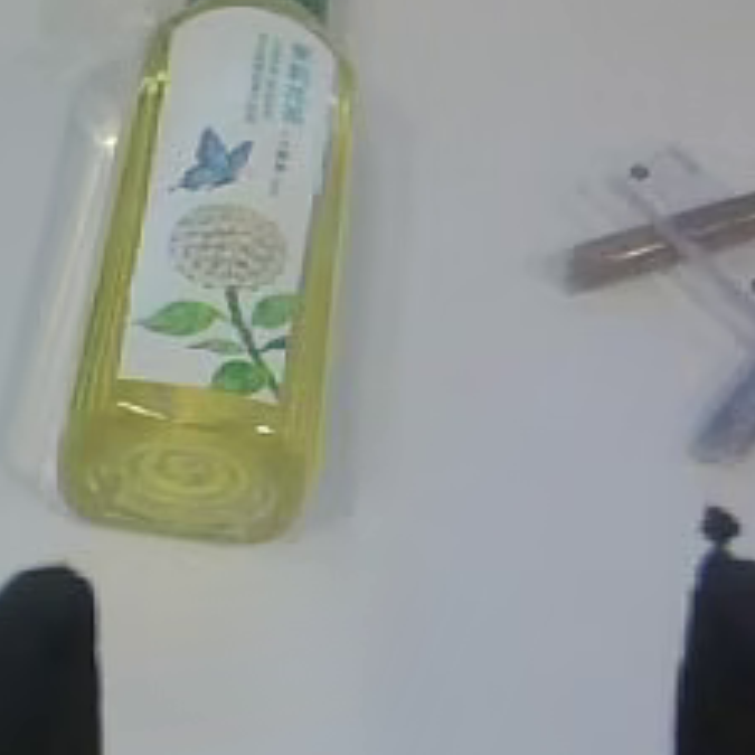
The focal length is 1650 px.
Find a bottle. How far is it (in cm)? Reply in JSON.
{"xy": [199, 411], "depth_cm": 36.9}
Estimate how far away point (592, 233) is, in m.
0.497
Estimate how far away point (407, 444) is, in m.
0.443
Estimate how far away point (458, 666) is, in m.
0.411
